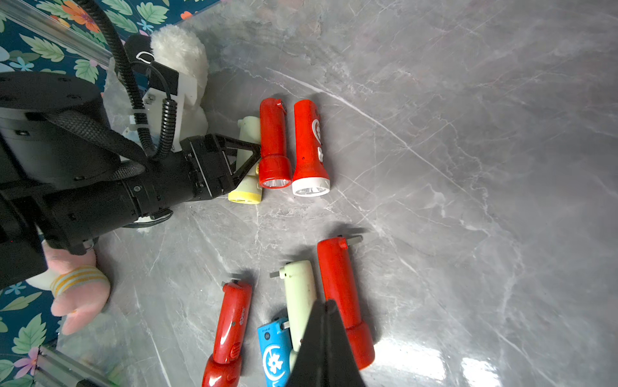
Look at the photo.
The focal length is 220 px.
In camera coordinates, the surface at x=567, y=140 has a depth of 0.201 m.
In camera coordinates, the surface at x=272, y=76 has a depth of 0.363 m.
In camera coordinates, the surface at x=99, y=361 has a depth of 0.435 m.
